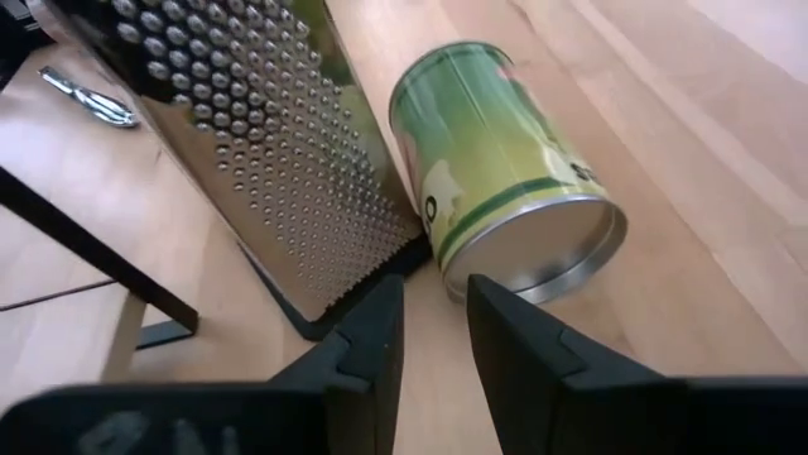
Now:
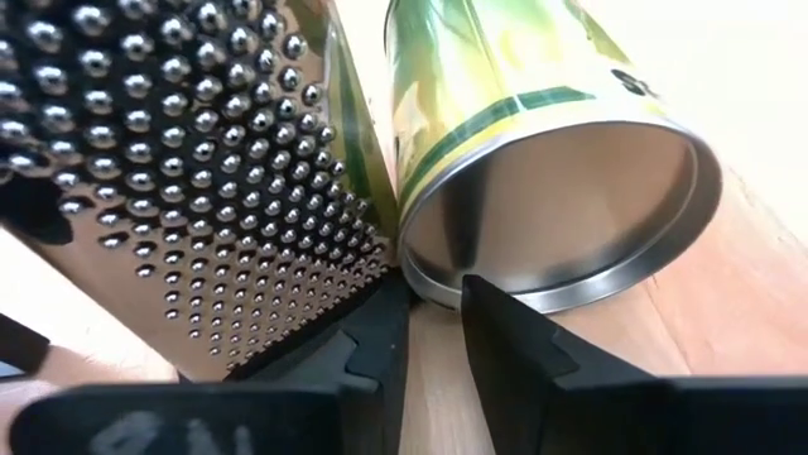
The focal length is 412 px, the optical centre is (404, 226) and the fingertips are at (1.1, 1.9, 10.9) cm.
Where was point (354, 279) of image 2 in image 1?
[390, 248]
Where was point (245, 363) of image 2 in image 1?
[333, 304]
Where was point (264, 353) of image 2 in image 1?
[343, 298]
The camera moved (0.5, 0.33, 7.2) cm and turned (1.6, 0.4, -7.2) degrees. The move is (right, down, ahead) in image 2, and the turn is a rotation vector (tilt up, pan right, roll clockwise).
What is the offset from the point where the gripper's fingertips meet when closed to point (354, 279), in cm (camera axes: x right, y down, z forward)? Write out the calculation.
In image 1: (390, 248)
Lens distortion: small
Without the rotation = (390, 248) rotated by (-1.6, -0.4, 7.2) degrees = (384, 257)
Shift in x = 384 - 354 = 30 px
Pixels from centre = 384 - 404 = -20 px
Depth = (focal length · move right - pixels from centre · move ahead) / shift = (412 · 0.5 - (-20) · 7.2) / 30 = (206 - (-144)) / 30 = 350 / 30 = 11.7 cm
Right of the camera = (x - centre x) · depth / focal length = (354 - 404) · 11.7 / 412 = -1.4 cm
Down from the camera = (y - centre y) · depth / focal length = (279 - 226) · 11.7 / 412 = 1.5 cm
From the fingertips = (right, down, depth) - fingertips = (-1.4, 1.5, 11.7) - (1.1, 1.9, 10.9) = (-2.5, -0.4, 0.8) cm
Would closing now pinch that exact spot? maybe
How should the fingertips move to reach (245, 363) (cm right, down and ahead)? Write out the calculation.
In image 1: (333, 304)
Lens distortion: small
Without the rotation = (333, 304) rotated by (-1.6, -0.4, 7.2) degrees = (320, 306)
Shift in x = 320 - 245 = 75 px
Pixels from centre = 320 - 404 = -84 px
Depth = (focal length · move right - pixels from centre · move ahead) / shift = (412 · 0.5 - (-84) · 7.2) / 75 = (206 - (-604.8)) / 75 = 810.8 / 75 = 10.8 cm
Right of the camera = (x - centre x) · depth / focal length = (245 - 404) · 10.8 / 412 = -4.2 cm
Down from the camera = (y - centre y) · depth / focal length = (363 - 226) · 10.8 / 412 = 3.6 cm
From the fingertips = (right, down, depth) - fingertips = (-4.2, 3.6, 10.8) - (1.1, 1.9, 10.9) = (-5.3, 1.7, -0.1) cm
Would closing now pinch that exact spot? no
